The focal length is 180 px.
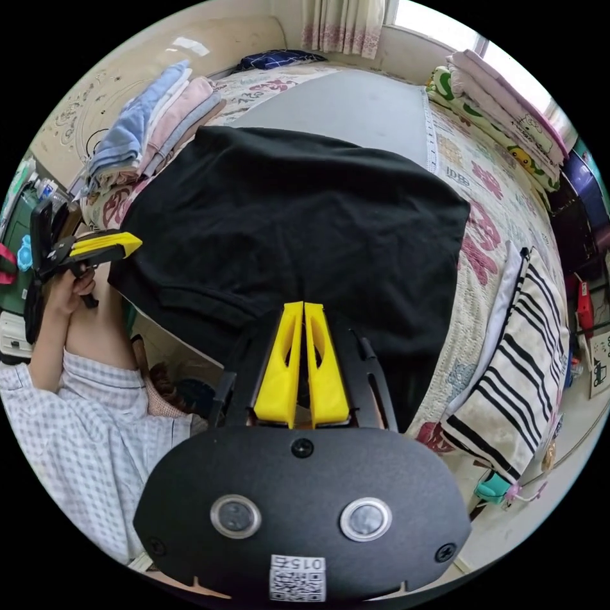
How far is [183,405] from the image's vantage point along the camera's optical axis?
0.408 meters

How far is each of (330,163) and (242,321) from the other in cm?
25.5

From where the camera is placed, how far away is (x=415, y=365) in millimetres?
201

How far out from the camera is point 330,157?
0.222 metres

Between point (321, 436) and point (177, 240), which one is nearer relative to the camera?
point (321, 436)

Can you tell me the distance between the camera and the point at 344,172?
22.7 centimetres

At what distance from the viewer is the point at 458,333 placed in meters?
0.228

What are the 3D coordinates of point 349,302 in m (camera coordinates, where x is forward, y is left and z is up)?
(0.212, -0.053, 0.003)

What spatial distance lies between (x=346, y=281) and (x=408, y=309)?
0.087 m

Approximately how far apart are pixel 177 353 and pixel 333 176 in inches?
36.57

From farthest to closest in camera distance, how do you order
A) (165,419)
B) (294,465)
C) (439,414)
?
(165,419) → (439,414) → (294,465)

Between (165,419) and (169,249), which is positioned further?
(165,419)

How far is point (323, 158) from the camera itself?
22.2cm

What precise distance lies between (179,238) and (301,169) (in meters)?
0.212

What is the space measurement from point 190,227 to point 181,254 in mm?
46

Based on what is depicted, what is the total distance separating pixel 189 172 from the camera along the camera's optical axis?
25.3 centimetres

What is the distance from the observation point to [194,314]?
21.1cm

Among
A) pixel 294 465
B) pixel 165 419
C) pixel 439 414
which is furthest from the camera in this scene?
pixel 165 419

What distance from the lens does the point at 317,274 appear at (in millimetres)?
219

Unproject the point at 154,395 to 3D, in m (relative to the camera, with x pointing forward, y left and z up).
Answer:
(0.351, 0.408, -0.242)

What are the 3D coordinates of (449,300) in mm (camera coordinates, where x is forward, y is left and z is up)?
(212, -207, 8)

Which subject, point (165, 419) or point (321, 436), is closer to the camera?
point (321, 436)

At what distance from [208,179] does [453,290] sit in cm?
43.0
